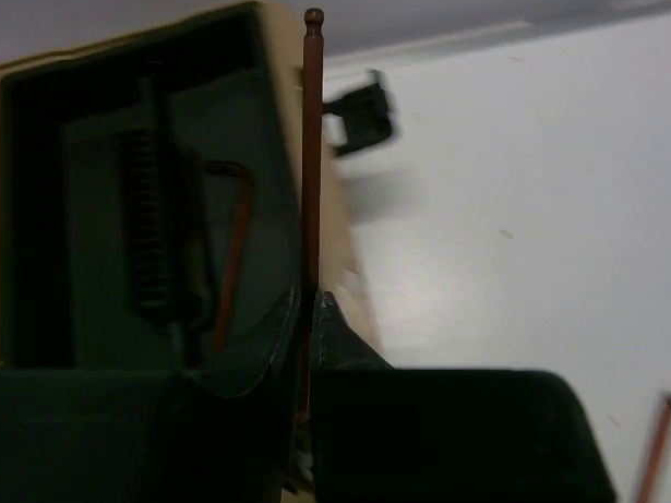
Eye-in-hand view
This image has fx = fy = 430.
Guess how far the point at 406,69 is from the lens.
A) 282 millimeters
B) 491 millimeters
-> B) 491 millimeters
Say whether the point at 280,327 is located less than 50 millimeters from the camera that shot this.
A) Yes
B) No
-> B) No
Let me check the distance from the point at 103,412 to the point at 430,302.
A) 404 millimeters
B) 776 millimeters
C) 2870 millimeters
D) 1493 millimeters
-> A) 404 millimeters
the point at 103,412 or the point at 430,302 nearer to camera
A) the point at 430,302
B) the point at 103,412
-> B) the point at 103,412
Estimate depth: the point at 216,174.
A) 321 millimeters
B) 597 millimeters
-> A) 321 millimeters
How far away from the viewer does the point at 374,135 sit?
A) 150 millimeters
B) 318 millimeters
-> B) 318 millimeters
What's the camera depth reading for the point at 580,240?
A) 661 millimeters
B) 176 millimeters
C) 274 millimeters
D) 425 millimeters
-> D) 425 millimeters
